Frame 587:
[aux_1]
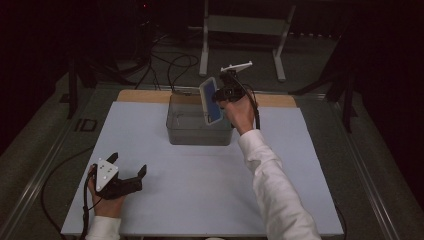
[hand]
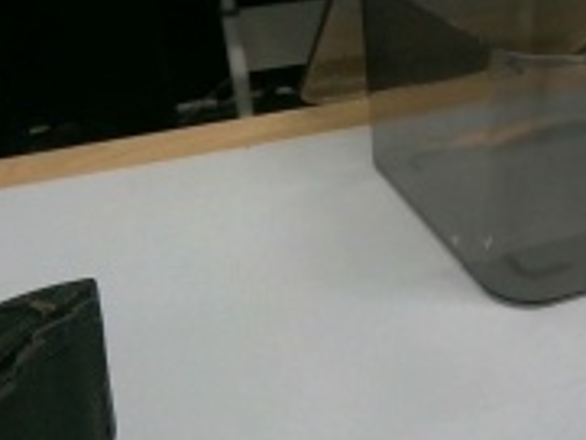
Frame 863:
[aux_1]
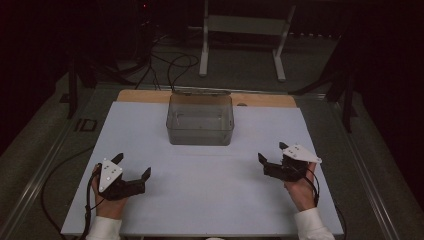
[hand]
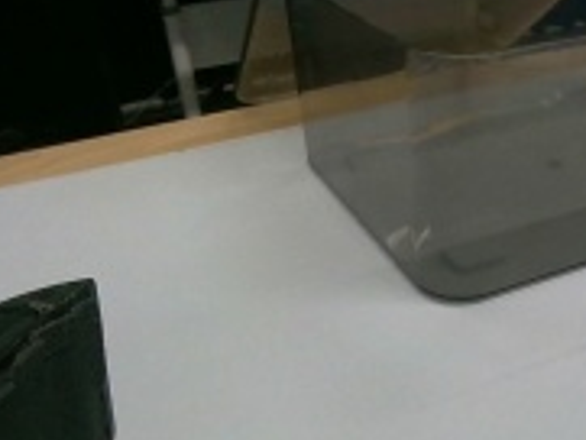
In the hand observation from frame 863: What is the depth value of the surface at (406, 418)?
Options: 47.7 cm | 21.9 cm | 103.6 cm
21.9 cm
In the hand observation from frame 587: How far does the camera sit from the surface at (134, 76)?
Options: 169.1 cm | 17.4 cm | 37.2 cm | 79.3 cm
169.1 cm
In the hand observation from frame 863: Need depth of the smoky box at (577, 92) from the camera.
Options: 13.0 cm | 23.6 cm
23.6 cm
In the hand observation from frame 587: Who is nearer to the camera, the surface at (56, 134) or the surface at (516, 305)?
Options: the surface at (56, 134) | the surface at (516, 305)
the surface at (516, 305)
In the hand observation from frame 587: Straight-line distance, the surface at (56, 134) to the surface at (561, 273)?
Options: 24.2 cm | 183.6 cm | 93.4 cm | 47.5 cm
183.6 cm
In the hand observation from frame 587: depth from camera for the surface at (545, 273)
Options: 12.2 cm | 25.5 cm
25.5 cm
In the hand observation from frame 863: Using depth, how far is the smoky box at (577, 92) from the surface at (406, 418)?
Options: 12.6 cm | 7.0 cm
12.6 cm
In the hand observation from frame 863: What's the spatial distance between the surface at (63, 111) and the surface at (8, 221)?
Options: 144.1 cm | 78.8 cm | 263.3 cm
144.1 cm
